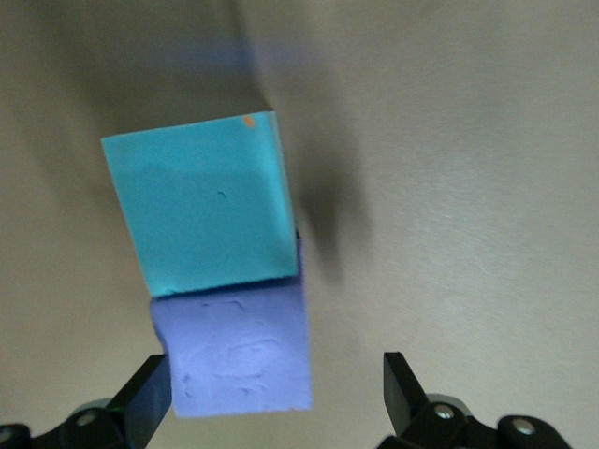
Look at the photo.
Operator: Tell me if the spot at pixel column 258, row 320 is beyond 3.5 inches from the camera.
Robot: yes
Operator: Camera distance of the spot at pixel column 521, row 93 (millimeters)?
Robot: 167 millimeters
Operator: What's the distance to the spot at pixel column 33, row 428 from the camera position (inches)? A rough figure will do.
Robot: 10 inches
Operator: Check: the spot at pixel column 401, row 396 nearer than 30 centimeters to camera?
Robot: yes
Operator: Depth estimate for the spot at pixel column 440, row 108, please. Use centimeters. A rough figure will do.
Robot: 17 centimeters
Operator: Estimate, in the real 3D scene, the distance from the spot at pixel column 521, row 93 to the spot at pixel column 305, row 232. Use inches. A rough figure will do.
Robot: 5 inches
